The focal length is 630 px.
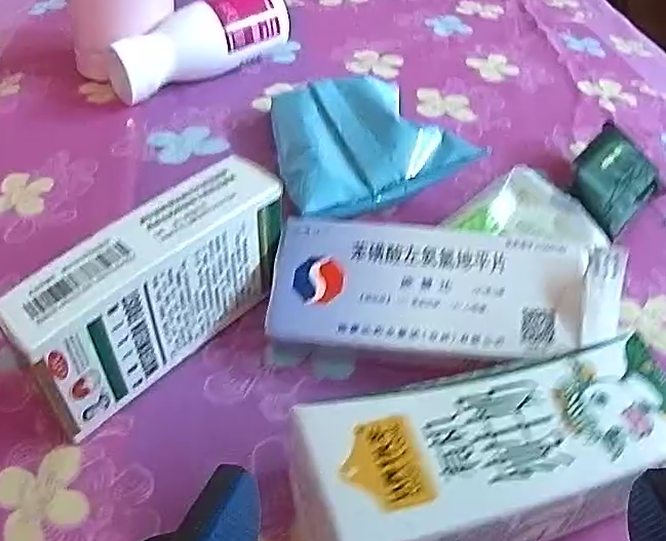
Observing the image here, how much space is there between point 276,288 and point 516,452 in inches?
4.04

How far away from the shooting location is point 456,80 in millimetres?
396

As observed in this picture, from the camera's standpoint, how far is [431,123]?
35.4 cm

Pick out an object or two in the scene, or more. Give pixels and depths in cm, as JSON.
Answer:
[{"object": "barcode", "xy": [77, 279], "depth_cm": 18.3}, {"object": "folded blue plastic bag", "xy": [360, 147], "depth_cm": 29.0}, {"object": "magenta label", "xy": [251, 14], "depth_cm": 36.0}, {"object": "milk carton", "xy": [483, 465], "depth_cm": 15.6}, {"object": "crumpled green-and-white wrapper", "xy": [524, 214], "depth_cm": 26.0}, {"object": "dark green foil packet", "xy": [614, 175], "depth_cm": 28.3}]

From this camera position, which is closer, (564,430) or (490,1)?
(564,430)

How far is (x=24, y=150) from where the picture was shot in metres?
0.32

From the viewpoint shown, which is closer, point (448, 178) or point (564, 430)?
point (564, 430)

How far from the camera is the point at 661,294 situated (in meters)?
0.26

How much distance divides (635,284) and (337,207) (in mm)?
139

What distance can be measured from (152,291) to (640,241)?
0.23m

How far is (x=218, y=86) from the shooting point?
0.37m

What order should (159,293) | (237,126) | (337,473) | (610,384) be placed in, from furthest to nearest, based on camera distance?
(237,126) > (159,293) > (610,384) > (337,473)

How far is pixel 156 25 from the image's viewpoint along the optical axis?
1.161 ft

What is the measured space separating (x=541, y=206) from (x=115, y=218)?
0.631ft

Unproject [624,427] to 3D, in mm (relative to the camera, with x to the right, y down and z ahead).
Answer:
(84, 45, 166)

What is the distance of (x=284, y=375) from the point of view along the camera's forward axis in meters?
0.22

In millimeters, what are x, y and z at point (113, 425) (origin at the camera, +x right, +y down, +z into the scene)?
(-77, 51, 205)

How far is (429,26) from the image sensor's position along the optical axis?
18.30 inches
